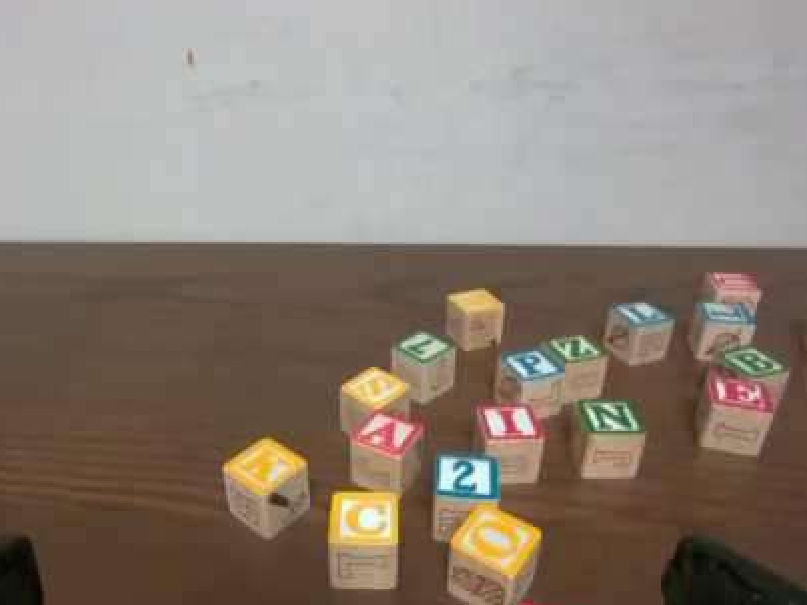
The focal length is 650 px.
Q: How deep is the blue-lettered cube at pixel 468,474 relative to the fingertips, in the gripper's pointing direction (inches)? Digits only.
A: 6.9
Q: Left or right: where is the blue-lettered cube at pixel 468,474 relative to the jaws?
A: right
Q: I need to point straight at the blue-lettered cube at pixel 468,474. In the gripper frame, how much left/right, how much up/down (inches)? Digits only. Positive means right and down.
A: (2.3, 4.6)
